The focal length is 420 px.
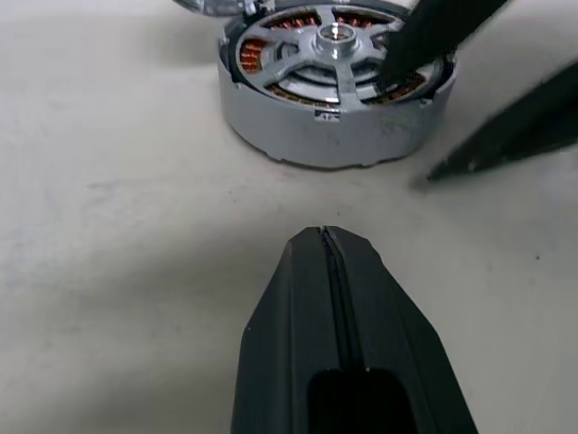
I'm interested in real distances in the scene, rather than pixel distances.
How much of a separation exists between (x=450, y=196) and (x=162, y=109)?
0.406ft

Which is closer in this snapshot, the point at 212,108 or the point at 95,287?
the point at 95,287

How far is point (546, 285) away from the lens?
4.97 inches

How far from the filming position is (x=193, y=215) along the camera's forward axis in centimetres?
14.2

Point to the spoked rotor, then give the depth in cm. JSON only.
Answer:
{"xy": [333, 41], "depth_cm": 16.5}

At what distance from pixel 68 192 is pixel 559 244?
0.549 ft

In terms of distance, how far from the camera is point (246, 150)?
0.165 meters

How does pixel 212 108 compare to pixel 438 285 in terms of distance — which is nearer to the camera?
pixel 438 285

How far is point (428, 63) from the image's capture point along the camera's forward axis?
134 millimetres

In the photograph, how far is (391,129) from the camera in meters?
0.144

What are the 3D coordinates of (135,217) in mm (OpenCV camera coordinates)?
(-51, 0, 141)

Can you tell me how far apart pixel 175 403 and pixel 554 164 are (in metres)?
0.157

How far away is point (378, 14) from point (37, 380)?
188mm

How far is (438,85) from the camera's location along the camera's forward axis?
0.150 meters

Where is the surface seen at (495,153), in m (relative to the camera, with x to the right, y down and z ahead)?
(0.060, -0.019, 0.122)

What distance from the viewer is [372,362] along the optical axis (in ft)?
0.196

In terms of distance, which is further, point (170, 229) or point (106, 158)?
point (106, 158)

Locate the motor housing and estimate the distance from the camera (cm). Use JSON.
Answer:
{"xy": [335, 92], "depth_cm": 15.2}

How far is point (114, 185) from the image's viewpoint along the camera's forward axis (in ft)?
0.493
